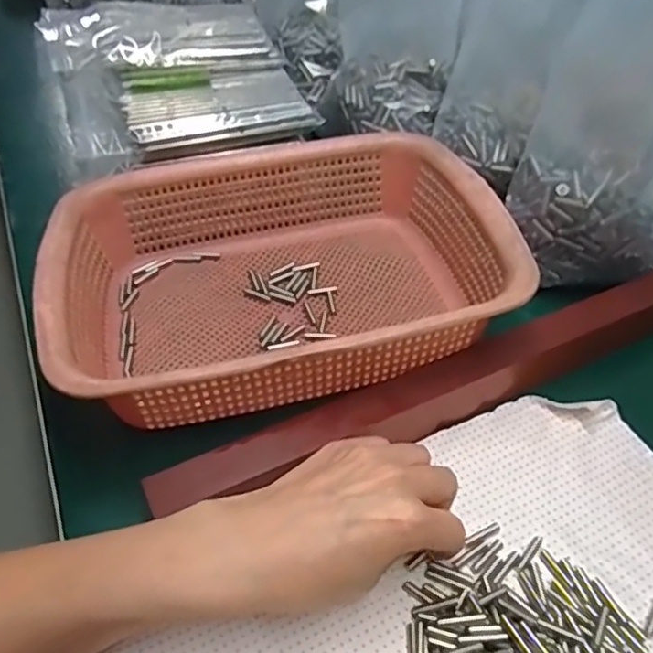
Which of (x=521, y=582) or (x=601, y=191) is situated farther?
(x=601, y=191)

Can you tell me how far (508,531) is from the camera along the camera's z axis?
0.336m

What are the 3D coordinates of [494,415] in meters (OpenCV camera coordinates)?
(0.108, 0.058, 0.395)

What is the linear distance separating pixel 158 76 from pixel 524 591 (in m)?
0.459

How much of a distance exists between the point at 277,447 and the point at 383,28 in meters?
0.407

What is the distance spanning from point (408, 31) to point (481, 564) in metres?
0.445

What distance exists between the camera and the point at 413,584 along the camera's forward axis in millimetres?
313

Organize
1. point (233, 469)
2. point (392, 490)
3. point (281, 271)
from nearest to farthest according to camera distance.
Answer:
point (392, 490) → point (233, 469) → point (281, 271)

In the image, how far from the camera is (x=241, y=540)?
0.254m

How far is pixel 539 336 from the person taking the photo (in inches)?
15.70

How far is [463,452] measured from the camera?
374mm

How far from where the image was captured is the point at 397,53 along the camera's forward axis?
550 millimetres

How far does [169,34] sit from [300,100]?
0.123 meters

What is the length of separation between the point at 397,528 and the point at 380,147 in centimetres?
32.5

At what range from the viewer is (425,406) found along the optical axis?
35.8 cm

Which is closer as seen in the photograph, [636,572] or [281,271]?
[636,572]

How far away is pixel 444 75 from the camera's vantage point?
1.820 ft

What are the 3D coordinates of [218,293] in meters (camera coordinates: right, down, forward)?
(-0.084, -0.026, 0.474)

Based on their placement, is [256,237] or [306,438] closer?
[306,438]

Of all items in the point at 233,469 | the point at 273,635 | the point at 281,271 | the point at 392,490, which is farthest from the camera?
the point at 281,271

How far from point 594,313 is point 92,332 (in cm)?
33.4

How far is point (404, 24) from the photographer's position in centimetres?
54.3

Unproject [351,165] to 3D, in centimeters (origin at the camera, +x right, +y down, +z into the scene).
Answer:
(2.0, -13.0, 49.7)
